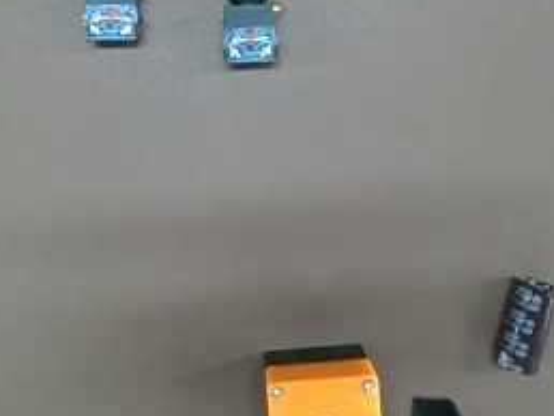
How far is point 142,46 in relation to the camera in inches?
22.26

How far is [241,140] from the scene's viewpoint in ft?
1.903

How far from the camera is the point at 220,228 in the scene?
590mm

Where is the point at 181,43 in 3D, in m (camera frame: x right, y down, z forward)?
(-0.067, -0.114, 0.566)

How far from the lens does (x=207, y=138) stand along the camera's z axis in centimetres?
57.9

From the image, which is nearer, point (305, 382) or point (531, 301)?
point (305, 382)

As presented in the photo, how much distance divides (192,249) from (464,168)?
200mm

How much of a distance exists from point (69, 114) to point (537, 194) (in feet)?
1.092

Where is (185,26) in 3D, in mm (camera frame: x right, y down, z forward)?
(-64, -126, 564)

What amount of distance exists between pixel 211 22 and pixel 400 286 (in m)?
0.229

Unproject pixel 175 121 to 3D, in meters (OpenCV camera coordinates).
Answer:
(-0.072, -0.061, 0.576)

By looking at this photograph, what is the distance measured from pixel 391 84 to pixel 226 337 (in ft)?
0.701

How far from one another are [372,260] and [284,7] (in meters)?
0.188

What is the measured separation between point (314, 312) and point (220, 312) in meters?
0.067

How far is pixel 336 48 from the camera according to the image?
0.572m

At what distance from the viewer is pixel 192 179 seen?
58.3 cm

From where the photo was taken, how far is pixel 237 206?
588 mm

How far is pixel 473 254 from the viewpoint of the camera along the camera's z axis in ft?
1.974

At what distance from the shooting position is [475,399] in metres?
0.620
